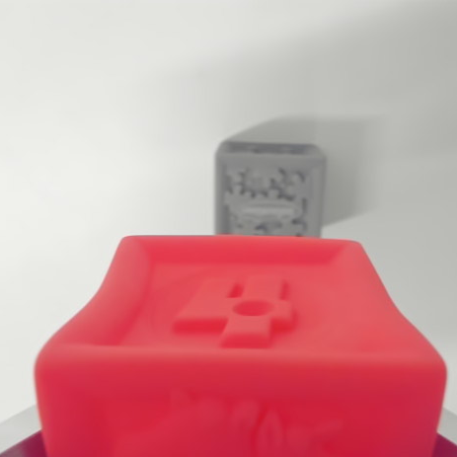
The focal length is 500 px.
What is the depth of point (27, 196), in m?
0.309
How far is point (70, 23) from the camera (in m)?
0.281
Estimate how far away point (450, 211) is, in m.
0.310
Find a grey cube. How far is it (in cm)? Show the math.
Pixel: (269, 183)
Edge pixels: (216, 187), (323, 189)
Size in the image = sqrt((323 - 216)^2 + (189 - 187)^2) = 107 px
Real size ≈ 5.4 cm
Depth = focal length * real size / size in the image = 500 * 5.4 / 107 = 25.2 cm
